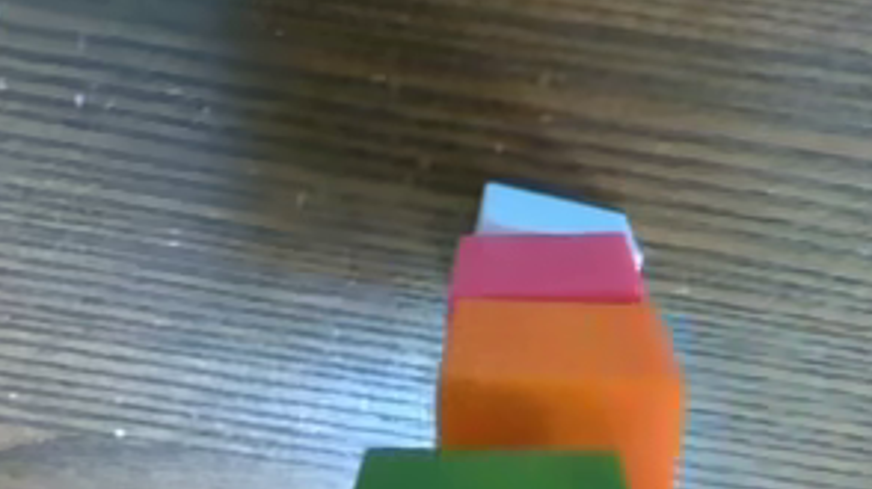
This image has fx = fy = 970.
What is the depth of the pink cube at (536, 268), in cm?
13.5
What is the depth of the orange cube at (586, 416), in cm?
10.8
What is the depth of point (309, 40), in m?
0.17
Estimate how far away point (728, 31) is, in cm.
16.4
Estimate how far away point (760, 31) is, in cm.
16.4
